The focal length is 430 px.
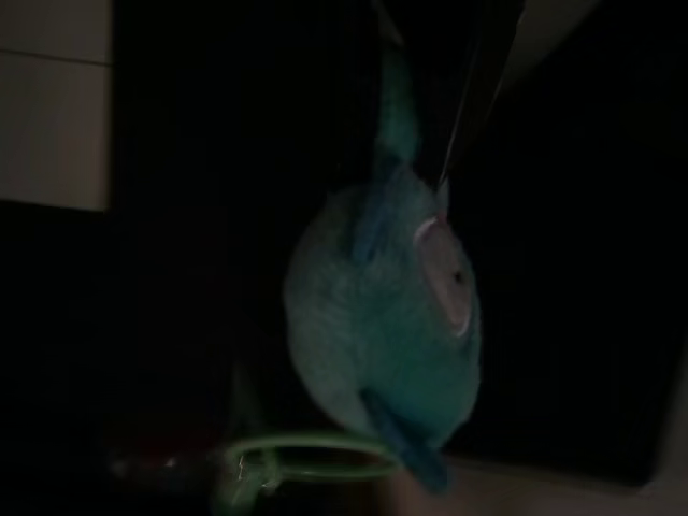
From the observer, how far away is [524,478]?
817 millimetres

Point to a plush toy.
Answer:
(383,321)

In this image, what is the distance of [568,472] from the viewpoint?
80.4 centimetres

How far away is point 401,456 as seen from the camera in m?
0.072

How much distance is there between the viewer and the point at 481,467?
818 mm
